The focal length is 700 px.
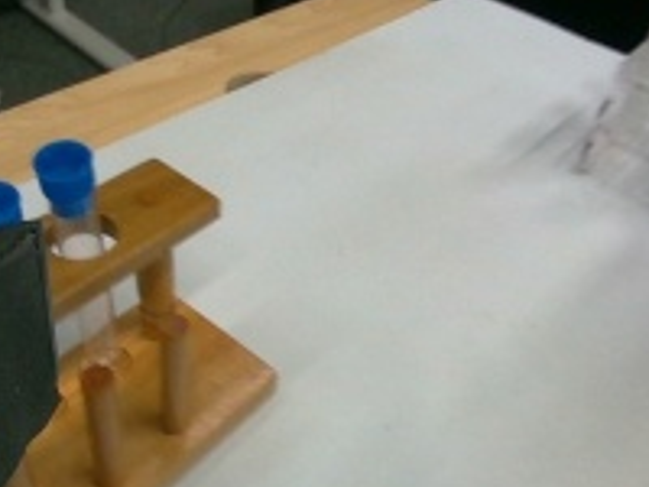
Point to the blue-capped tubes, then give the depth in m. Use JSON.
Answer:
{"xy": [66, 176], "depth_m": 0.194}

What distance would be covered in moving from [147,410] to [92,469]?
2.9 centimetres

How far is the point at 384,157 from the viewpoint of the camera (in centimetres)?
42.9

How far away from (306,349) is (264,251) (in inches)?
2.53

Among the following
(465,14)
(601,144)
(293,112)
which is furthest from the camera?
(465,14)

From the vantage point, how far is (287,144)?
42.6 cm

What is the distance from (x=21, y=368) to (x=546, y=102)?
1.570 feet

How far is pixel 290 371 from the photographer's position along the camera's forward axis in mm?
302

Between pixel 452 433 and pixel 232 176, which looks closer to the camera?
pixel 452 433

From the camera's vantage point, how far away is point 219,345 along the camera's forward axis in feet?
0.947

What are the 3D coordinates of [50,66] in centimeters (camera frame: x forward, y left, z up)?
(159.6, 62.9, 40.7)

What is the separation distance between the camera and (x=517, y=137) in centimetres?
46.3

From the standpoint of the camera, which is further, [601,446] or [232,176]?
[232,176]

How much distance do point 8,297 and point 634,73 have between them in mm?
394

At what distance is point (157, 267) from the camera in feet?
0.848

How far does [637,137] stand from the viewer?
414 millimetres

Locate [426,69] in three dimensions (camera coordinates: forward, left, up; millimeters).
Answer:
(518, -76, 129)

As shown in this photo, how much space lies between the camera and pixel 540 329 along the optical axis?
1.108 ft
